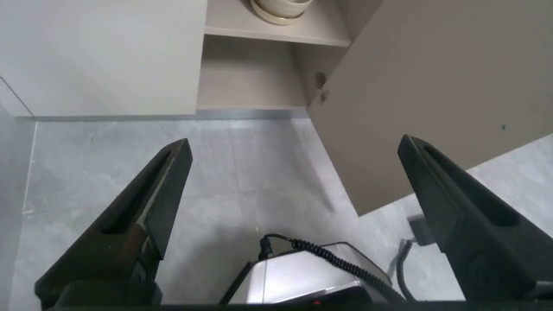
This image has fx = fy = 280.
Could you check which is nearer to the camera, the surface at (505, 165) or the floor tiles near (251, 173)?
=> the floor tiles near (251, 173)
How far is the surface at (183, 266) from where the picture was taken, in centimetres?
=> 74.3 centimetres
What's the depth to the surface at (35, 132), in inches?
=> 29.2 inches
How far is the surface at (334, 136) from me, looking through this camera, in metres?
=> 0.822 metres
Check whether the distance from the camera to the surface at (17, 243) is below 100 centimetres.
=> yes
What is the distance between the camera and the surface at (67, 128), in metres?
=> 0.772 metres
